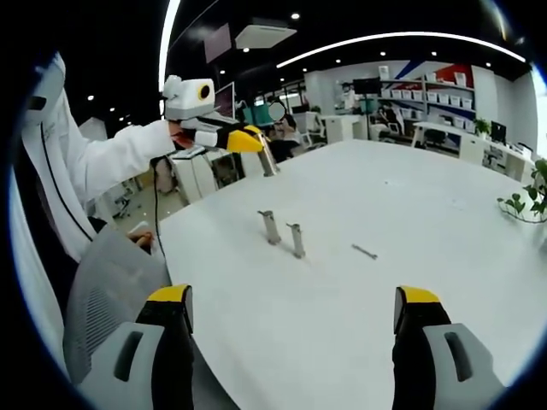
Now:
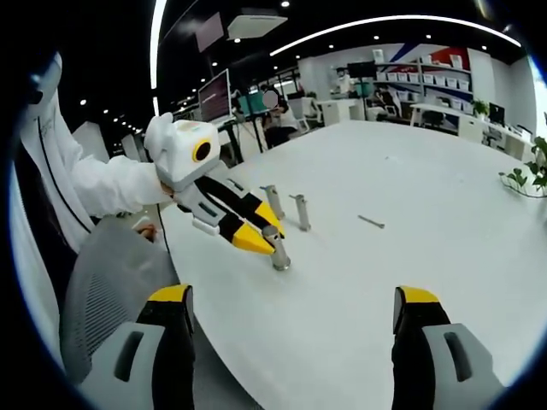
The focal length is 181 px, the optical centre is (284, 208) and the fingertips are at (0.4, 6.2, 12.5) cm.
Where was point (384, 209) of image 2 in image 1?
[378, 238]
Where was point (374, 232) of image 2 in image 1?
[367, 263]
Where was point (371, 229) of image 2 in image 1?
[365, 260]
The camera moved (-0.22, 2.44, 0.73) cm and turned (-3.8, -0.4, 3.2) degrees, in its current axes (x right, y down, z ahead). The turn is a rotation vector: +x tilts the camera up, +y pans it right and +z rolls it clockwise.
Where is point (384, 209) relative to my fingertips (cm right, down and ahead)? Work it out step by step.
Match in image 1: (378, 238)
Lens distortion: too large to triangulate
Depth ~ 29.5 cm
Right of the camera ~ 18.1 cm
Down from the camera ~ 0.2 cm
Offset = (right, down, depth) - fingertips = (18.1, 0.2, 29.5) - (0.4, 6.2, 12.5) = (17.7, -6.0, 17.0) cm
Between the fingers? no
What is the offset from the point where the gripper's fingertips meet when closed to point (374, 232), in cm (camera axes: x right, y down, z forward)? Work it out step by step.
Match in image 1: (367, 263)
Lens distortion: too large to triangulate
Depth ~ 25.8 cm
Right of the camera ~ 14.1 cm
Down from the camera ~ 3.8 cm
Offset = (right, down, depth) - fingertips = (14.1, 3.8, 25.8) - (0.4, 6.2, 12.5) = (13.7, -2.4, 13.3) cm
Between the fingers? no
